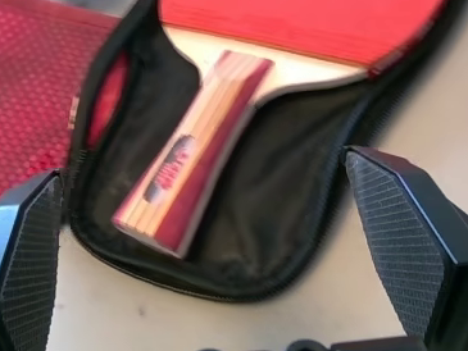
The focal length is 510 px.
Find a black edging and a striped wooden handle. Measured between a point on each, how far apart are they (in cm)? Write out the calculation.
Black edging: at (391, 86), depth ≈ 21.8 cm
Striped wooden handle: at (160, 210), depth ≈ 20.8 cm
Difference in the image plane ≈ 11.2 cm
Depth difference = 21.8 - 20.8 = 1.0 cm
Straight-line distance = sqrt(difference in the image plane^2 + depth difference^2) = sqrt(11.2^2 + 1.0^2) = 11.2 cm
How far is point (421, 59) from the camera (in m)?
0.22
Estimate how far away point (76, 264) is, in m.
0.25
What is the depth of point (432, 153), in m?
0.20
